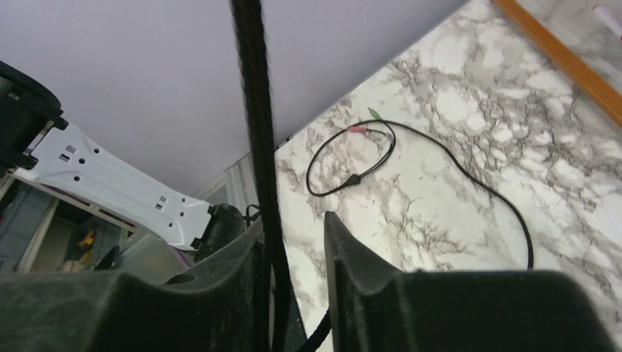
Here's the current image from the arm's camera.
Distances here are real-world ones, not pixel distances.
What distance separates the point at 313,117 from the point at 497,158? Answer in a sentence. The distance of the point at 313,117 from the point at 497,158 is about 41.1 cm.
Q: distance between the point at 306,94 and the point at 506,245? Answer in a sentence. The distance from the point at 306,94 to the point at 506,245 is 47.8 cm.
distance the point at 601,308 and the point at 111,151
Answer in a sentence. The point at 601,308 and the point at 111,151 sit about 77.2 cm from each other.
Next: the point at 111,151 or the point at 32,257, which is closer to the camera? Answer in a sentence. Measured from the camera, the closer of the point at 111,151 and the point at 32,257 is the point at 111,151.
